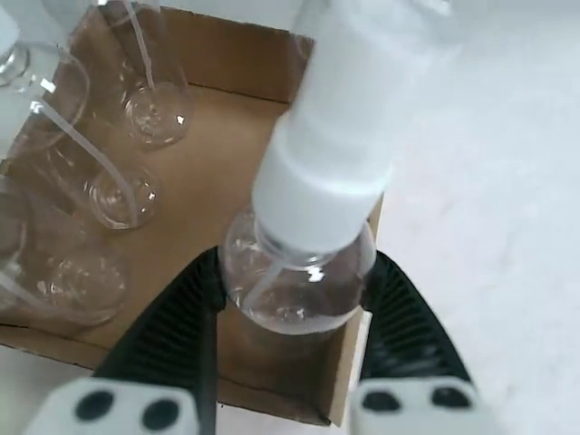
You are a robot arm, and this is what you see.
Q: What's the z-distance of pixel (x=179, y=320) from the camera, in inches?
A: Depth: 4.0 in.
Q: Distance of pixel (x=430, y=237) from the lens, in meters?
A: Estimated at 0.217 m.
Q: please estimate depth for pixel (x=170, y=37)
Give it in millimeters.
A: The camera is 198 mm from pixel (x=170, y=37).
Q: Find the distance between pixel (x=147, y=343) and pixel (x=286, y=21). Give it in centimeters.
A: Somewhere around 23.6 cm.
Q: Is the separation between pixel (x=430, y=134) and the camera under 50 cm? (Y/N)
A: Y
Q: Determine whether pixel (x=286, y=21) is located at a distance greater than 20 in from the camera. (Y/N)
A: N
